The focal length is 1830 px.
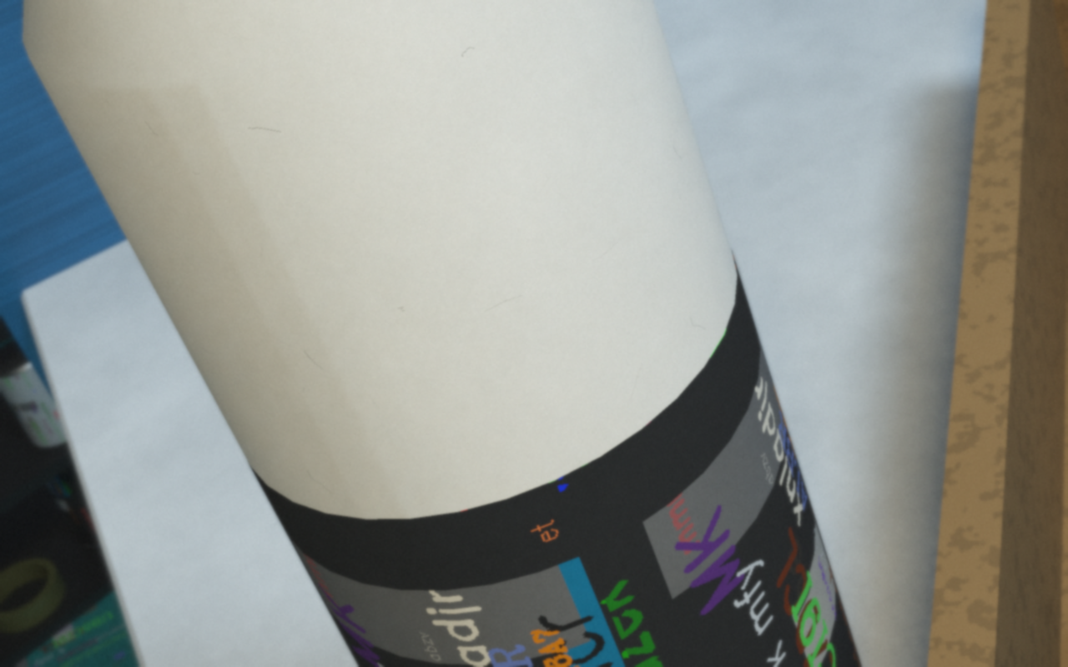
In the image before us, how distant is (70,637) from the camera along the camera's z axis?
2.060 meters

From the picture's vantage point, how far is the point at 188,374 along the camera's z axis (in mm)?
625

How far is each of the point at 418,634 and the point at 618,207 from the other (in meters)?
0.080

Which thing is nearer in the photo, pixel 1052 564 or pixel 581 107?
pixel 581 107

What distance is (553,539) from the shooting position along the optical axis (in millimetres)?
277

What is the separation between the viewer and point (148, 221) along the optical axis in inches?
10.06

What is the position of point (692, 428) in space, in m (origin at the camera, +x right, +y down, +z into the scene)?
(0.024, 0.015, 0.281)

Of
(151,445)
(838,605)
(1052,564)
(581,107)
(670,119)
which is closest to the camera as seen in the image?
(581,107)

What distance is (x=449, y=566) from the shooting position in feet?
0.917

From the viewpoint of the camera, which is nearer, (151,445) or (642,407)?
(642,407)

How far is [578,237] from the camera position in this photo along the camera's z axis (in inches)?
10.03

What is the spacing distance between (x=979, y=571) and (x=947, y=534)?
12 millimetres

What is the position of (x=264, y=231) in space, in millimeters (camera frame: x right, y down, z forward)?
(-36, -14, 245)

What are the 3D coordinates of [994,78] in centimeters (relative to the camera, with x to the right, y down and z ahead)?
(11.8, -6.5, 47.0)

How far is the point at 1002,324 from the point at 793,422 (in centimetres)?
12.0

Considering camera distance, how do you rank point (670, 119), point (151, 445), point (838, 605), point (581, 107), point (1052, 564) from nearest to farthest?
point (581, 107) → point (670, 119) → point (838, 605) → point (1052, 564) → point (151, 445)

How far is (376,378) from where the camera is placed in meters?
0.258

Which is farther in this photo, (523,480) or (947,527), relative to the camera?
(947,527)

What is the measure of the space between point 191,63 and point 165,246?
35mm

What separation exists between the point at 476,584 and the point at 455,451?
0.027m

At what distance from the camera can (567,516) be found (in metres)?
0.275

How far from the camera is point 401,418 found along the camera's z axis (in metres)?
0.262
